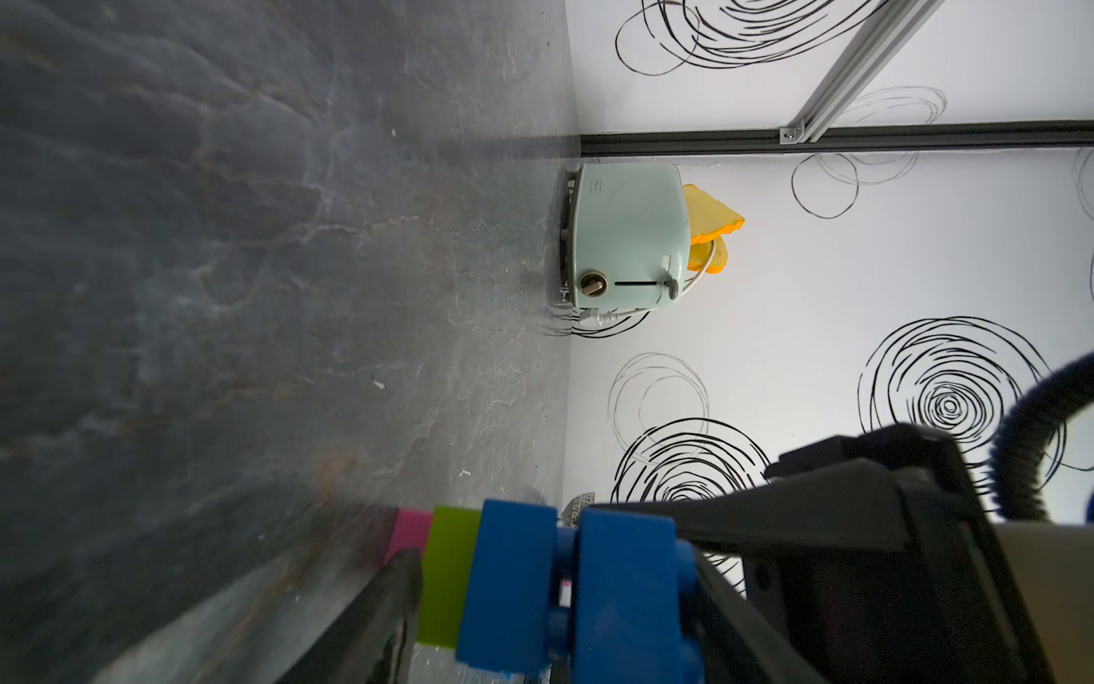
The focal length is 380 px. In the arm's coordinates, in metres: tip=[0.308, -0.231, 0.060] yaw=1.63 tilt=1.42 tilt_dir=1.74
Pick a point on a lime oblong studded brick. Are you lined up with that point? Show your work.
Lime oblong studded brick: at (453, 533)
Going straight down, the gripper lands at: (460, 551)
Error right in the image: about 0.003 m
Error up in the image: about 0.002 m
Image right, in the arm's axes = (cos(yaw), sin(yaw)) = (cos(1.63), sin(1.63)) = (-0.059, 0.998)
Image up, in the arm's axes = (-sin(yaw), cos(yaw)) = (-0.998, -0.059)
Move = error right * image right + error up * image up = 0.003 * (-0.059, 0.998) + 0.002 * (-0.998, -0.059) = (-0.002, 0.003) m
Target = tip + move = (0.308, -0.231) + (-0.002, 0.003) = (0.306, -0.228) m
Length of the move = sqrt((-0.002)^2 + 0.003^2) = 0.004 m
Lined up (within 0.02 m)? 0.004 < 0.02, so yes
